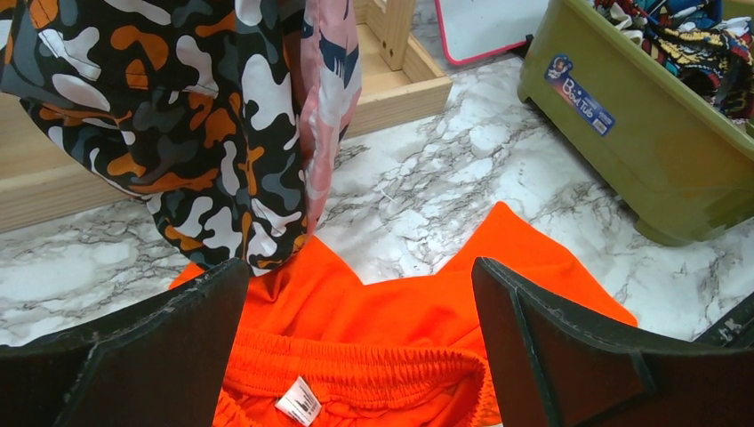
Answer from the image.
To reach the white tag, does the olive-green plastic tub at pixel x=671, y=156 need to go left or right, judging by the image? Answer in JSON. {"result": "left"}
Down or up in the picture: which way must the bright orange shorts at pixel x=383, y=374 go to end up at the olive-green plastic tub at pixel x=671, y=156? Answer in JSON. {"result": "up"}
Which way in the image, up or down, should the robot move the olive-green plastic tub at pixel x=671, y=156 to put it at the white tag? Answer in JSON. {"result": "down"}
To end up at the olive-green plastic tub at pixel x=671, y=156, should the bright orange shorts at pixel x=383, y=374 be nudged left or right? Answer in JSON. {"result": "right"}
